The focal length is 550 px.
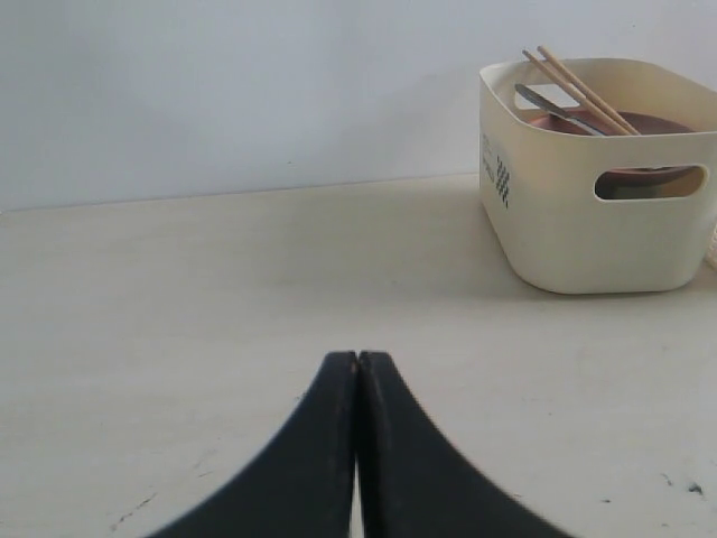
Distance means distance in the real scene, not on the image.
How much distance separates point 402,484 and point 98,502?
31.8 centimetres

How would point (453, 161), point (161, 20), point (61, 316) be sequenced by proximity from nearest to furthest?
point (61, 316), point (161, 20), point (453, 161)

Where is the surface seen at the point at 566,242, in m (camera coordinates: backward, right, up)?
(-0.440, 0.166, 0.001)

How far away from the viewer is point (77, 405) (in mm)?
388

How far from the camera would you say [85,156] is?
64.6 cm

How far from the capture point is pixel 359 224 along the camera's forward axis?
596 millimetres

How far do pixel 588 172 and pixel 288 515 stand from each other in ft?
1.275

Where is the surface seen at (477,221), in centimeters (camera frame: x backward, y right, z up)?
(-58.8, 12.9, 2.4)

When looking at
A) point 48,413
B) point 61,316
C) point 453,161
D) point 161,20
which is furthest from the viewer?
point 453,161

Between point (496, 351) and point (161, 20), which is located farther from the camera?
point (161, 20)

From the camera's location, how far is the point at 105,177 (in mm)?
661

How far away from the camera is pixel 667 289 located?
0.464 m

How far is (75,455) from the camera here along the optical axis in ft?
1.149

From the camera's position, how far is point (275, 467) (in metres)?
0.073

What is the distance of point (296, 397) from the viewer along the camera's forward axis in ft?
1.252

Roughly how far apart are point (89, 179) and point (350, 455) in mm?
670

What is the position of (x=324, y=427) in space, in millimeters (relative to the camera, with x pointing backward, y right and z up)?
(-84, -5, -28)

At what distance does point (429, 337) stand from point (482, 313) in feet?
0.177

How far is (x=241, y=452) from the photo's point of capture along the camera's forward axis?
34.5 centimetres

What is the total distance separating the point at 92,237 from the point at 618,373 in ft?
1.729

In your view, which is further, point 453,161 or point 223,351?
point 453,161

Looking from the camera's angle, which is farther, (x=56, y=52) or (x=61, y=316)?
(x=56, y=52)

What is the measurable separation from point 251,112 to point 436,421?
0.421 meters
